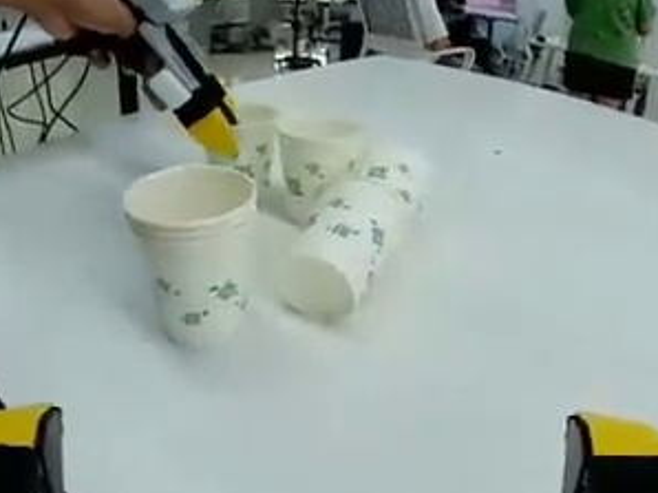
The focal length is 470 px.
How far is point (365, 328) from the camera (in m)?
0.294
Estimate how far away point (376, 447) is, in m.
0.210
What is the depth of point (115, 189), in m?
0.461
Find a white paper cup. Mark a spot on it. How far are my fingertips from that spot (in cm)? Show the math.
Where the fingertips would meet: at (349, 383), depth: about 12.8 cm
White paper cup: at (188, 231), depth: about 23.2 cm
Forward = object depth - fingertip depth = 23.2 - 12.8 = 10.4 cm
Right of the fingertips: about -7.4 cm
Down from the fingertips: about -3.6 cm
Total distance = sqrt(forward^2 + right^2 + down^2) = sqrt(10.4^2 + (-7.4)^2 + (-3.6)^2) = 13.3 cm
